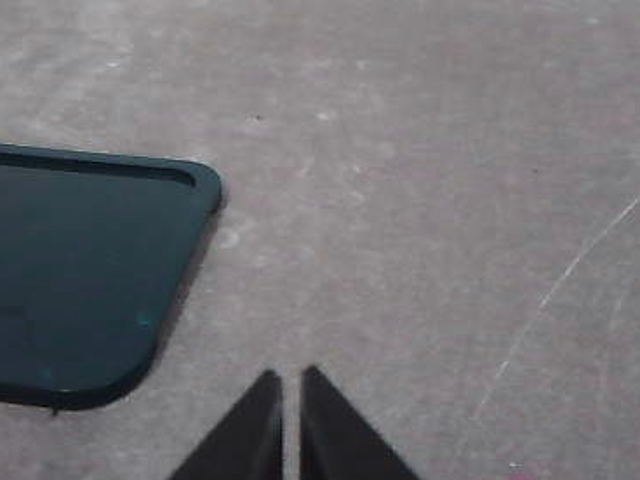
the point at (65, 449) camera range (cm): 25.8
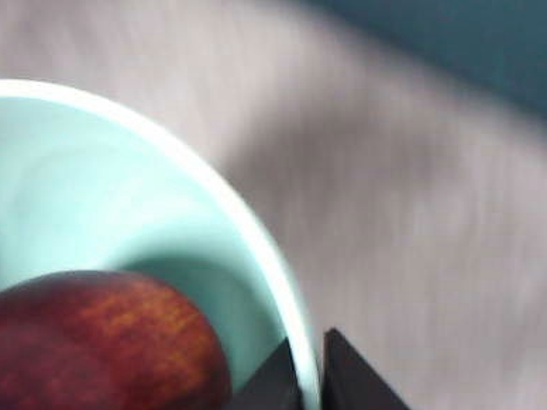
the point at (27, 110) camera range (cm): 13.3
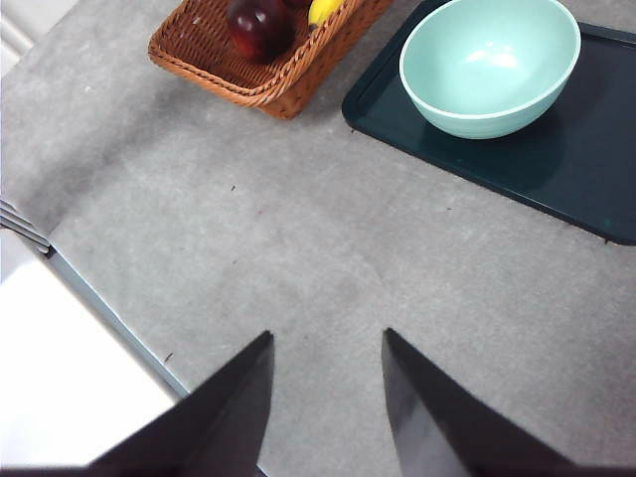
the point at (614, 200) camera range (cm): 29.8
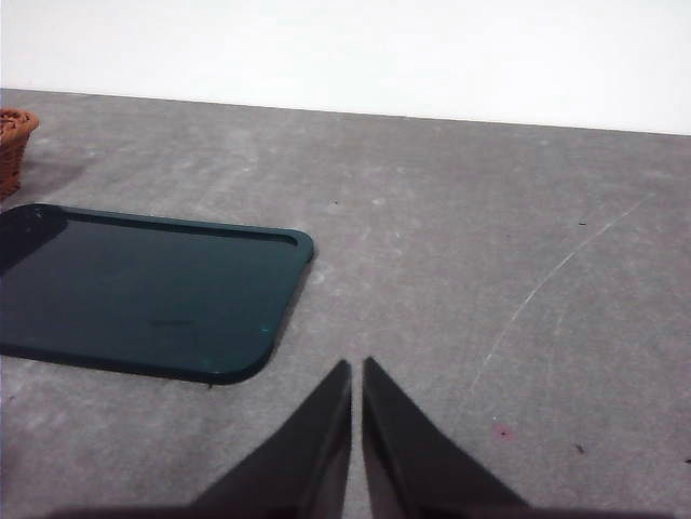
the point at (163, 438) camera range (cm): 24.2
